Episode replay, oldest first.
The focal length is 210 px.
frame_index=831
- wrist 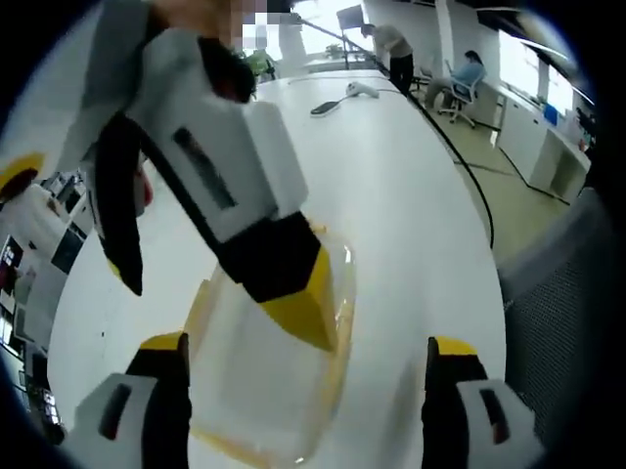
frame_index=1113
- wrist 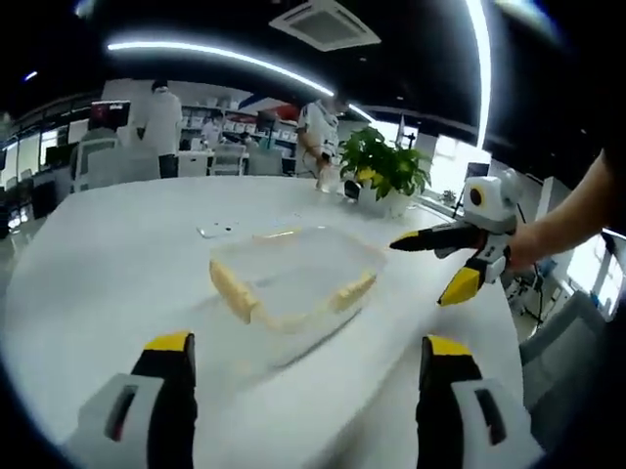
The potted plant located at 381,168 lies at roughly 25.5 in from the camera.
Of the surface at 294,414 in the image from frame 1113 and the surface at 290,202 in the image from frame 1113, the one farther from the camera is the surface at 290,202 in the image from frame 1113.
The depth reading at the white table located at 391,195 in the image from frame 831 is 10.7 in.
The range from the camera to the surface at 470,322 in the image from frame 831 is 6.0 in.
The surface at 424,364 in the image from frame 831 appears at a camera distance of 5.6 in.
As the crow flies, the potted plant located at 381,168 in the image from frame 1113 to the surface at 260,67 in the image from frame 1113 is 187.3 in.
